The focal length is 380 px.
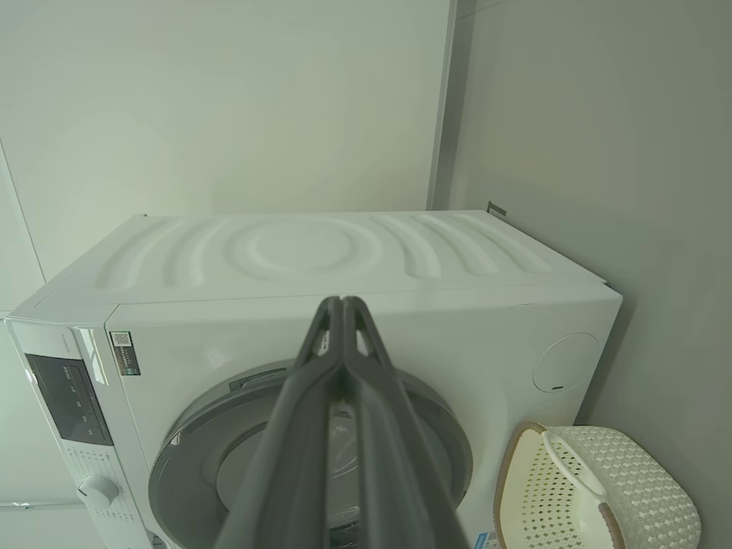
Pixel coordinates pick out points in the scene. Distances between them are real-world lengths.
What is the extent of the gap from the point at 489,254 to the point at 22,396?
1.354 m

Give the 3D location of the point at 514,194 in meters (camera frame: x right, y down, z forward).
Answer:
(0.316, -0.173, 0.853)

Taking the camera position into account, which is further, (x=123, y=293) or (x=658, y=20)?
(x=658, y=20)

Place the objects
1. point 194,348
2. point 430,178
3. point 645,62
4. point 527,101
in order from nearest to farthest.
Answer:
point 194,348 → point 645,62 → point 527,101 → point 430,178

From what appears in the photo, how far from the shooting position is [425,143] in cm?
106.3

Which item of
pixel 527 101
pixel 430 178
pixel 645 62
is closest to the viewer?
pixel 645 62

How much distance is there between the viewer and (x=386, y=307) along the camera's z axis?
0.481 m

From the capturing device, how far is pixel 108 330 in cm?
39.5

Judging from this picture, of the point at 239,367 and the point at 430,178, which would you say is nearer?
the point at 239,367

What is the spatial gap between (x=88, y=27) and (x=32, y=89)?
0.194 meters

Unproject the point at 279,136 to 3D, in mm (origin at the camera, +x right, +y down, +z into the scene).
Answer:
(-224, -353, 968)

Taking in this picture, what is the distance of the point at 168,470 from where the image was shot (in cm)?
45.4

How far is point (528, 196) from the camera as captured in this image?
31.78 inches

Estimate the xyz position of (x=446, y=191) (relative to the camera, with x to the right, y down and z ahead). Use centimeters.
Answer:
(23.7, -24.9, 117.6)

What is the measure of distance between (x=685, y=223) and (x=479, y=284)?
0.256 m

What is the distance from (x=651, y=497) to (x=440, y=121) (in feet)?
3.009

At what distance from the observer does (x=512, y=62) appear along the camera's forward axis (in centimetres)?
87.1

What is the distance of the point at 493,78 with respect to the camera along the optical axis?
37.28 inches

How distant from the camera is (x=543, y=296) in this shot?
546 millimetres

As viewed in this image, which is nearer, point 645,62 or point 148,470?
point 148,470

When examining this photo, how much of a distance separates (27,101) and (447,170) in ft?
3.571

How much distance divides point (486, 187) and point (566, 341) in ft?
1.696

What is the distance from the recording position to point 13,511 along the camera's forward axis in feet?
3.504
